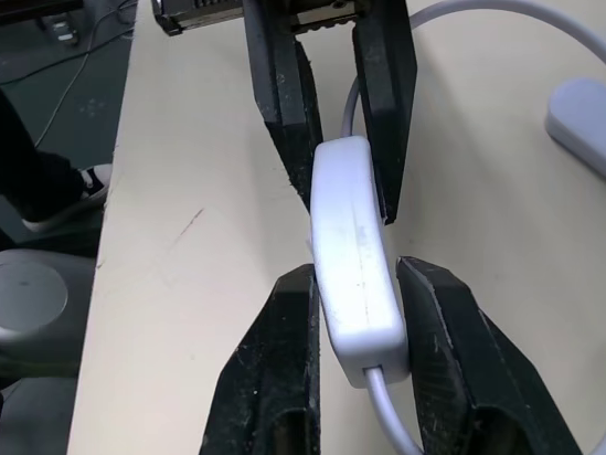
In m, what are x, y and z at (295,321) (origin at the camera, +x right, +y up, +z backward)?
(-0.001, -0.016, -0.073)

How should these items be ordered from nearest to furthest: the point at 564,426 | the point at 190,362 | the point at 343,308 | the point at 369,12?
1. the point at 564,426
2. the point at 343,308
3. the point at 369,12
4. the point at 190,362

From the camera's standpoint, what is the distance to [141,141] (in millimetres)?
234

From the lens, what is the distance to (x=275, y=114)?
0.375 feet

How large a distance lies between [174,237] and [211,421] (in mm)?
151

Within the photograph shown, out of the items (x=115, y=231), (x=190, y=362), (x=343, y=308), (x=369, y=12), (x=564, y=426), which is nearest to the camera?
(x=564, y=426)

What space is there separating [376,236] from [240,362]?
0.038m

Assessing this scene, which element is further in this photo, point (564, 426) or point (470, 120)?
point (470, 120)

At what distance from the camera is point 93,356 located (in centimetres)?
17.8

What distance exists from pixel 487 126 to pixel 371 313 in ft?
0.562

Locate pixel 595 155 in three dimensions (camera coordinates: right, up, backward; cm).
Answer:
(13.0, 3.2, -18.9)

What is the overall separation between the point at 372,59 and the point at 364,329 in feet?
0.244

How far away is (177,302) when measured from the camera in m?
0.187

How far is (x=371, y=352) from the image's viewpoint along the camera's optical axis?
2.98 inches

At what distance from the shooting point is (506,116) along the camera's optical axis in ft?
0.708

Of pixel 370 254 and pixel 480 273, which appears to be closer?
pixel 370 254

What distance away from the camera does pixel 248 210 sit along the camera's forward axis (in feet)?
0.673

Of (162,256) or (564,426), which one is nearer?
(564,426)

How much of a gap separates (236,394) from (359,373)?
1.07 inches

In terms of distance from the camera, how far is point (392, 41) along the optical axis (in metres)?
0.115

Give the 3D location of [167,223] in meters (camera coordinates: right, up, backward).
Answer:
(-0.064, 0.002, -0.207)

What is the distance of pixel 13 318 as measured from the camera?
307mm

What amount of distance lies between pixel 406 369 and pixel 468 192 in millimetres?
136
